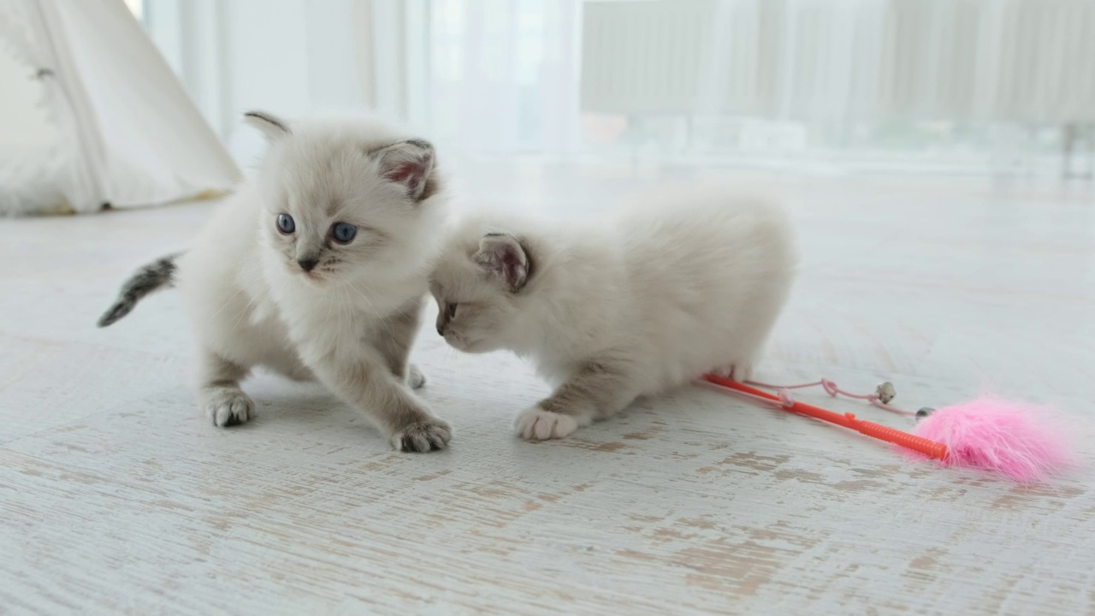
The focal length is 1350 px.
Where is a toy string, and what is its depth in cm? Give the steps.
Location: (829, 392)
Opposite edges: (748, 382), (914, 413)
Size in the image = √((914 − 748)² + (413 − 382)²) = 169 px
Actual size ≈ 11.5 cm
Depth = focal length × actual size / size in the image = 1350 × 11.5 / 169 = 91.9 cm
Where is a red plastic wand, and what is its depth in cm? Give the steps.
Location: (841, 420)
Opposite edges: (705, 376), (946, 453)
Size in the image = √((946 − 705)² + (453 − 376)²) = 253 px
Actual size ≈ 15.5 cm
Depth = focal length × actual size / size in the image = 1350 × 15.5 / 253 = 82.7 cm
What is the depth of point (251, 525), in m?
0.711
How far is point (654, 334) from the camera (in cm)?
90.6
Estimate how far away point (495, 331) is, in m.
0.888
